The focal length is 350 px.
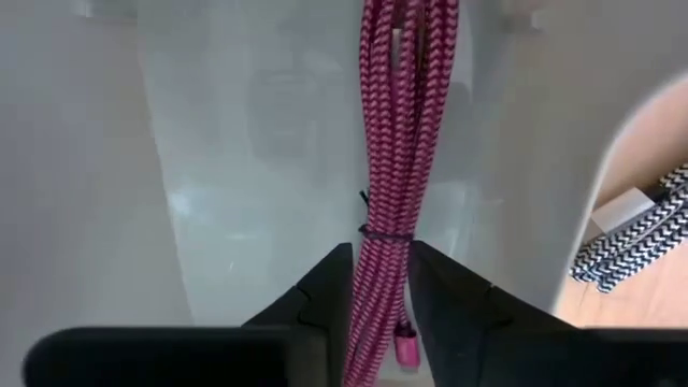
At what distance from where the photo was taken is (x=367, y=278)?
119mm

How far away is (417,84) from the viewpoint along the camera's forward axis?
0.334ft

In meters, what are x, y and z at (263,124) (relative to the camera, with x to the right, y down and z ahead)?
(-0.030, -0.026, 0.127)

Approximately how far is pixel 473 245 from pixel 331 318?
0.339ft

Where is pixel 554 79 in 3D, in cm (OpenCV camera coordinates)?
(7.1, -4.0, 11.7)

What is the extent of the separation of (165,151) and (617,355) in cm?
14.2

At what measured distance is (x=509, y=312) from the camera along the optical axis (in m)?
0.062

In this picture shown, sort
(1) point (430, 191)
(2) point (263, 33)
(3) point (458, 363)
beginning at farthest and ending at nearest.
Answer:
(1) point (430, 191), (2) point (263, 33), (3) point (458, 363)

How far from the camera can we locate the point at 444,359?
76 millimetres

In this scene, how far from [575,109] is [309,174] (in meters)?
0.099

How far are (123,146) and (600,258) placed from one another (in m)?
0.182

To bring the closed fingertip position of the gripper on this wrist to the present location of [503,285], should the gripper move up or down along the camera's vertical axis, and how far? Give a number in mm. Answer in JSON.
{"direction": "down", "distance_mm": 22}

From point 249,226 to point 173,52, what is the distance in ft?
0.232

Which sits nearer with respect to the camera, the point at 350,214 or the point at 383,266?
the point at 383,266

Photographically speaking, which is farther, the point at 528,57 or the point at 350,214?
the point at 350,214

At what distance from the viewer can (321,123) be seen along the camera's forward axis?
4.95 inches

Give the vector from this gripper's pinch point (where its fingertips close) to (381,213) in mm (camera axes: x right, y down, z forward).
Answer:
(1, -13, 5)

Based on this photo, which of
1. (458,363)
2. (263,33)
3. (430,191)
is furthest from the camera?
(430,191)

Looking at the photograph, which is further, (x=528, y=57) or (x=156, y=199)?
(x=156, y=199)

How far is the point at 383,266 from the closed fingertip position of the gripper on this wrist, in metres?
0.010

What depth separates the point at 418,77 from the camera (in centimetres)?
10.1

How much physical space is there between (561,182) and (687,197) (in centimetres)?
3.5

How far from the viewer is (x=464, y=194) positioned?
13.7 centimetres

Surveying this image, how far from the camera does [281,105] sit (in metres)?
0.124

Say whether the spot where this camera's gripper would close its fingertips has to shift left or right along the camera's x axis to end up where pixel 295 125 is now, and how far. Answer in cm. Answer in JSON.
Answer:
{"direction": "left", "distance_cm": 2.9}

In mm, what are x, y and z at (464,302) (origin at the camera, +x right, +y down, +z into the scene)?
(23, 20, 66)

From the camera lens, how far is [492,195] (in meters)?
0.137
